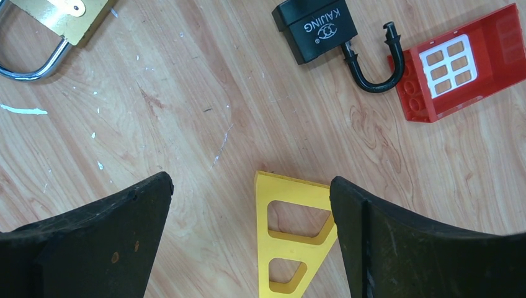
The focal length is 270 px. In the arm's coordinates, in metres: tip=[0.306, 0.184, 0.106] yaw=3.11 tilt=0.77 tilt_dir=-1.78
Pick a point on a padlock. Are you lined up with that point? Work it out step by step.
Padlock: pixel (72, 17)
Going straight down, the gripper lands at: (238, 155)
Offset right in the picture ~ -0.122 m
Offset up in the picture ~ 0.109 m
Picture right, in the arm's axes = (cos(yaw), sin(yaw)) = (cos(3.11), sin(3.11)) = (-1.000, 0.032)
Picture up, in the arm's axes = (-sin(yaw), cos(yaw)) = (-0.032, -1.000)
Move = offset right * picture right + offset up * picture up = -0.122 * (-1.000, 0.032) + 0.109 * (-0.032, -1.000) = (0.119, -0.113) m
New position = tip + move = (0.306, 0.184) + (0.119, -0.113) = (0.425, 0.071) m
Distance to move = sqrt(0.119**2 + (-0.113)**2) = 0.164 m
Lined up (within 0.02 m)? 0.164 >= 0.02, so no
